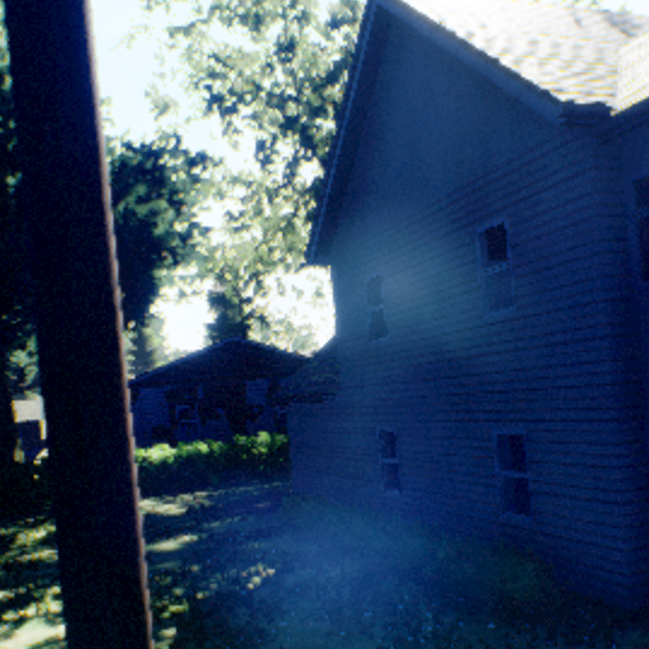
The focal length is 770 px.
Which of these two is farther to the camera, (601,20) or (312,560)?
(601,20)

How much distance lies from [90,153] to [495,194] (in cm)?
1204

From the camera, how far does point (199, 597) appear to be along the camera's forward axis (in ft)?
44.5

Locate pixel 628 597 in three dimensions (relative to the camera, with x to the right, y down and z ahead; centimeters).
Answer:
(424, 381, 1021)

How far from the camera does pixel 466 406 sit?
14137mm

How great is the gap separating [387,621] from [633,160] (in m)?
7.37

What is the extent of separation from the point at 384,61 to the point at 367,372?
6813 mm

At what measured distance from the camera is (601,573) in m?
10.7

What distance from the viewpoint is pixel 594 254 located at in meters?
10.8

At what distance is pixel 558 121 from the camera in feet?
34.9

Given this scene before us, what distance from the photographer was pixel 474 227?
44.9 feet

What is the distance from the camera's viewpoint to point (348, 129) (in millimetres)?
17614

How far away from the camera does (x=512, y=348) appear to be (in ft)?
41.6

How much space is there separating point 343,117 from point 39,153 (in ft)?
54.4

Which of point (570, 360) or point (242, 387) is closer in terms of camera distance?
point (570, 360)

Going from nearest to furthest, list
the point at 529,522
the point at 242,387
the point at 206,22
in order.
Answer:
the point at 529,522 < the point at 206,22 < the point at 242,387

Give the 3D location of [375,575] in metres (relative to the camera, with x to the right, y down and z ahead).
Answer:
(0.95, 4.67, 13.84)

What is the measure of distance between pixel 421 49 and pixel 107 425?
1494 cm

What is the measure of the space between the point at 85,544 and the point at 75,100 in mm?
866

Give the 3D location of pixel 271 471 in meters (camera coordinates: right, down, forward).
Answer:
(-2.24, 6.42, 32.88)

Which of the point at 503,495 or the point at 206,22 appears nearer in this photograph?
the point at 503,495

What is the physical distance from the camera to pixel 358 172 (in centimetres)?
1835

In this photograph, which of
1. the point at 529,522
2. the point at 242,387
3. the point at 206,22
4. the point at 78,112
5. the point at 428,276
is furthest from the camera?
the point at 242,387
